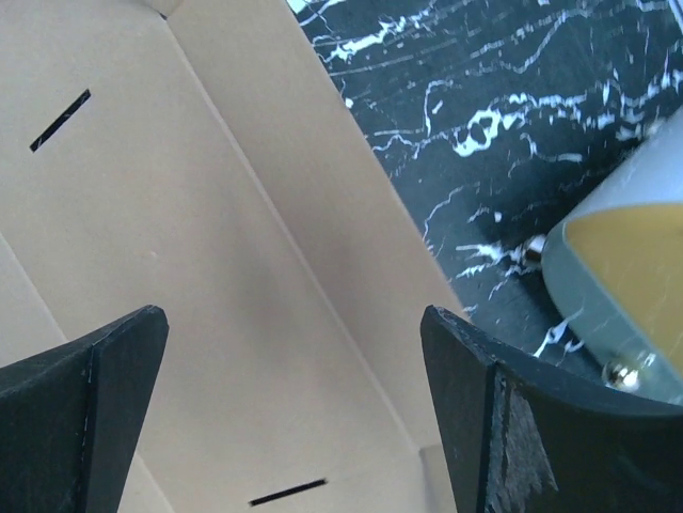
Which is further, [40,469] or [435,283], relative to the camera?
[435,283]

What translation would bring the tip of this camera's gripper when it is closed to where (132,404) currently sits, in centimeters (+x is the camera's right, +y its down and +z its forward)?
(-3.9, 2.0, -2.8)

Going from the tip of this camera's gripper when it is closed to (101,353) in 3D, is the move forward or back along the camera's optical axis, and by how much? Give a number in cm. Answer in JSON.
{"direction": "back", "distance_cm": 4.7}

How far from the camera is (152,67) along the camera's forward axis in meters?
0.22

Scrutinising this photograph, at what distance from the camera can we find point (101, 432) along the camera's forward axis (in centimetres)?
10.1

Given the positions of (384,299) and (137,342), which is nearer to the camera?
(137,342)

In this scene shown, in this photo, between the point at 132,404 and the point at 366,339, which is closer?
the point at 132,404

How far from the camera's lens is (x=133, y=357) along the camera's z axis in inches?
4.69

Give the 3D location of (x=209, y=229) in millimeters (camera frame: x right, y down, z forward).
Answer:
(-69, -14, 238)

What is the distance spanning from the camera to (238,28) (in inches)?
7.94

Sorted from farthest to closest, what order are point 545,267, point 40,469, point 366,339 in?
point 545,267 → point 366,339 → point 40,469

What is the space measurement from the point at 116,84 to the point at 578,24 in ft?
1.08

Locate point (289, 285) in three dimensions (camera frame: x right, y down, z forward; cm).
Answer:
(-2.6, 1.5, 23.2)

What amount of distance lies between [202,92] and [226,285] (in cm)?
9.8

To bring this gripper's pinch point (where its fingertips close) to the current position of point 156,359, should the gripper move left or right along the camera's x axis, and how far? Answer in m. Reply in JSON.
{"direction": "left", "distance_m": 0.040}

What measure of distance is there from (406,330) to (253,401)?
0.10 m

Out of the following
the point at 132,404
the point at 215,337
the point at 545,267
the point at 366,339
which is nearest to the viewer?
the point at 132,404

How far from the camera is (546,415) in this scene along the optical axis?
0.242ft

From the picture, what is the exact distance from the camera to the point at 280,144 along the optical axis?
212 mm

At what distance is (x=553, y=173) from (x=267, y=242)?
23.5 centimetres

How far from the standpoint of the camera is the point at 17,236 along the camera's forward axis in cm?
28.0

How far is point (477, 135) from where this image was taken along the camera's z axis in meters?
0.34

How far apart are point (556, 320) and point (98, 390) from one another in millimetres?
332

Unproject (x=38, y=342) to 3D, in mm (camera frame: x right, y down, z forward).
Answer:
(-198, 56, 289)

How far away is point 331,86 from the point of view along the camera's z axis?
0.638 feet

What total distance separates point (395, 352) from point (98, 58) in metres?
0.21

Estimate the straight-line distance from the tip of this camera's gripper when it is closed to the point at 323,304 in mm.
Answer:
80
